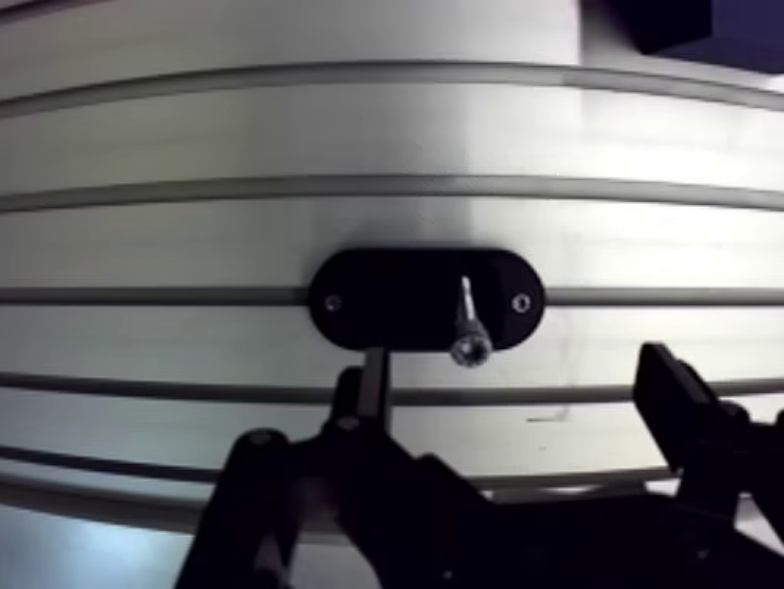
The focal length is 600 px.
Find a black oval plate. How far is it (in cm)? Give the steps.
Position in the image: (417, 298)
Edge pixels: (305, 299), (545, 299)
Size in the image = 545 - 305 = 240 px
True size ≈ 10.5 cm
Depth = focal length * true size / size in the image = 600 * 10.5 / 240 = 26.2 cm
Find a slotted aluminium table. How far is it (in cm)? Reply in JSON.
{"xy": [143, 220], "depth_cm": 26.2}
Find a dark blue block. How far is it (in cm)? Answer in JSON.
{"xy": [737, 30], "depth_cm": 17.1}
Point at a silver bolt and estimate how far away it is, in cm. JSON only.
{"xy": [467, 325], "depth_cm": 22.6}
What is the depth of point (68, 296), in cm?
27.7
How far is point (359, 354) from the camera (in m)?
0.277
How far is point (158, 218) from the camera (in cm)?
26.2
